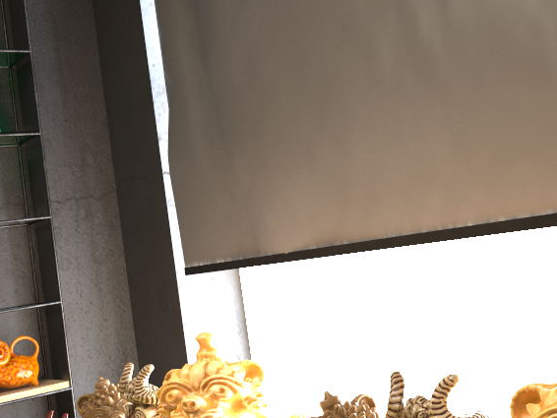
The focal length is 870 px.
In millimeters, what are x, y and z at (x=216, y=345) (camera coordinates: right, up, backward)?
(-241, -534, -3482)

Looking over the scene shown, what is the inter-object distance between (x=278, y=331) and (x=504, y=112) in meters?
2.37

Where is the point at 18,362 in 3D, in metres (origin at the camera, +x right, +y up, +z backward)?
(-0.99, -0.59, -3.48)

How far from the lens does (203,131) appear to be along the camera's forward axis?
3.16 m

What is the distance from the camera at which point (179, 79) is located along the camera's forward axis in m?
3.28

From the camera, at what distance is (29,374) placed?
3487mm

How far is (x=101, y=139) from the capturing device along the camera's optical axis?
3.79 metres

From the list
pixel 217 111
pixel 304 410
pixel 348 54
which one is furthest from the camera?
pixel 304 410

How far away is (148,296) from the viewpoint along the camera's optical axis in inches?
143

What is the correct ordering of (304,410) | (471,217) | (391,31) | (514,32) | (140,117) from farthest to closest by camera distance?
(304,410) > (140,117) > (391,31) > (471,217) > (514,32)

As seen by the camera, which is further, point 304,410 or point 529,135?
point 304,410

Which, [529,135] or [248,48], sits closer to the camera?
[529,135]

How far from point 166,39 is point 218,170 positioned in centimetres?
60

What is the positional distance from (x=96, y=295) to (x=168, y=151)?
736 millimetres

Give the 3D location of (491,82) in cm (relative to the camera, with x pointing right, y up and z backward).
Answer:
(51, 30, -203)

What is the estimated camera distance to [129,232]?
147 inches

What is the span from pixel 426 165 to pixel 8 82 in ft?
7.26

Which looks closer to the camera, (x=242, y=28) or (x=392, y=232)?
(x=392, y=232)

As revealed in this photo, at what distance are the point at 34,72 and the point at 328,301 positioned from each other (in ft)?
5.76

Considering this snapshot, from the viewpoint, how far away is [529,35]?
1.92m

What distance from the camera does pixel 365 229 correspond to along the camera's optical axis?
247cm

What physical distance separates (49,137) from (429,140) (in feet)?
6.45

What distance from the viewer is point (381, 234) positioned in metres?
2.42
